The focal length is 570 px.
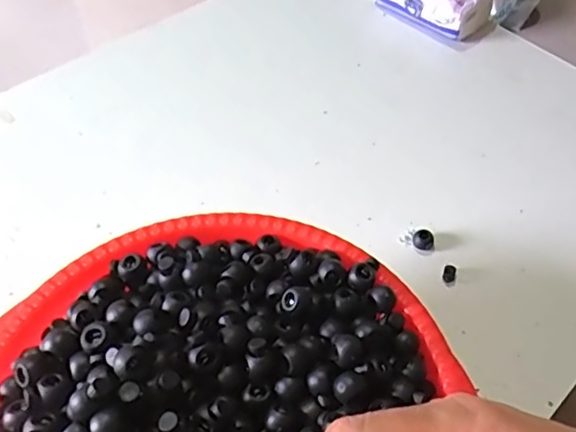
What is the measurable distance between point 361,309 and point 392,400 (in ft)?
0.171

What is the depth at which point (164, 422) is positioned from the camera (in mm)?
249

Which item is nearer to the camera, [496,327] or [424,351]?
[424,351]

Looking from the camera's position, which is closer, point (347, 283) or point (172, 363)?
point (172, 363)

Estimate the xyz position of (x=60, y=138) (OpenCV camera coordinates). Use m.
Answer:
(-0.190, -0.065, 0.492)

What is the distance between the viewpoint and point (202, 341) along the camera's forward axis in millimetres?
269

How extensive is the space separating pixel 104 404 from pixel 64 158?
0.284 meters

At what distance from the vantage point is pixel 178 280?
30.7 cm

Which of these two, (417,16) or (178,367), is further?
(417,16)

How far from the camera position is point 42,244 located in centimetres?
42.8

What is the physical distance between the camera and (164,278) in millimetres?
306

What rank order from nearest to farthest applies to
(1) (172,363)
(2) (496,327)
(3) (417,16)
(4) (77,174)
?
(1) (172,363) < (2) (496,327) < (4) (77,174) < (3) (417,16)

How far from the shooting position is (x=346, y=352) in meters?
0.270

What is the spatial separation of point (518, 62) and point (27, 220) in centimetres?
45.9

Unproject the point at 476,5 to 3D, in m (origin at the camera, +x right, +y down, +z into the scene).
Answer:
(0.181, -0.202, 0.539)

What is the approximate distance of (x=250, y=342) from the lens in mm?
269

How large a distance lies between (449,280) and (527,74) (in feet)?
0.848

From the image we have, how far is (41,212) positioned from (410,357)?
0.301 metres

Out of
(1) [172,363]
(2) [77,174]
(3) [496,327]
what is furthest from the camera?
(2) [77,174]

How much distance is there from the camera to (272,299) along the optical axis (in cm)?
30.3

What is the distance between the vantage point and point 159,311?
0.284 meters

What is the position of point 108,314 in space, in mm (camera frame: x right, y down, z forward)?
(-87, 48, 284)

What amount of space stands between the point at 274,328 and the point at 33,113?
34.3 centimetres
